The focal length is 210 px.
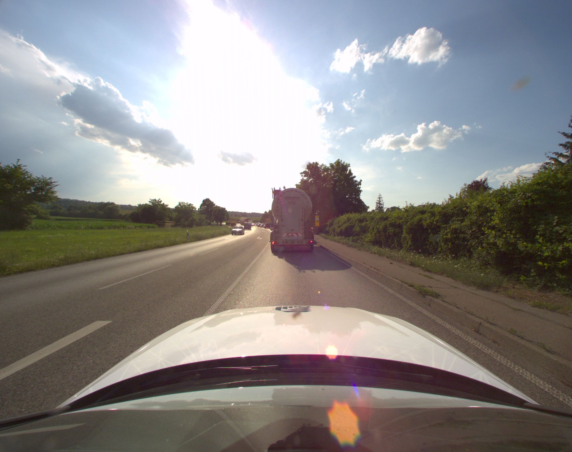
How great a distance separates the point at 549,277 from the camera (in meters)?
4.31

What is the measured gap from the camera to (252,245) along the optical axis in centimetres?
1657

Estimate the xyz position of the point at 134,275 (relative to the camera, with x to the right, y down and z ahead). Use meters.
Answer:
(-4.84, 1.55, 6.66)

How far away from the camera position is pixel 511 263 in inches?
209

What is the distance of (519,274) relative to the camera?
16.1 feet

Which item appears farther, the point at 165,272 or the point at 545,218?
the point at 165,272

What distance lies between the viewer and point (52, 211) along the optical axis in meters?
33.8

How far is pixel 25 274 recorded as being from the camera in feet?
22.3

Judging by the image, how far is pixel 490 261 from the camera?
549cm

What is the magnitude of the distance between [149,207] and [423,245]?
82867 mm

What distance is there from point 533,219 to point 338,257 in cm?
648

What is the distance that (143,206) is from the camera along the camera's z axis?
72.3m

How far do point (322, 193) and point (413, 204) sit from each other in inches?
959

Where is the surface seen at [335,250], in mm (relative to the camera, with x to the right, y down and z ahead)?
(2550, 1413, 12028)

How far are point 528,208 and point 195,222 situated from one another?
8080cm

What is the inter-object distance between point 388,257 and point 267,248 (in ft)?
25.5

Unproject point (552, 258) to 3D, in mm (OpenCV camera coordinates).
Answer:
(5224, 661, 4258)

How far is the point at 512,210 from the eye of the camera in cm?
512

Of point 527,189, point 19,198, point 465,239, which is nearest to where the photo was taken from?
point 527,189

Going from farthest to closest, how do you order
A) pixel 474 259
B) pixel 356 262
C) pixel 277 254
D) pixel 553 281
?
1. pixel 277 254
2. pixel 356 262
3. pixel 474 259
4. pixel 553 281

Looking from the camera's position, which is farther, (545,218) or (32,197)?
(32,197)

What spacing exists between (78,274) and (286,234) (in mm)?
8455

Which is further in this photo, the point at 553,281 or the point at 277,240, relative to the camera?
the point at 277,240
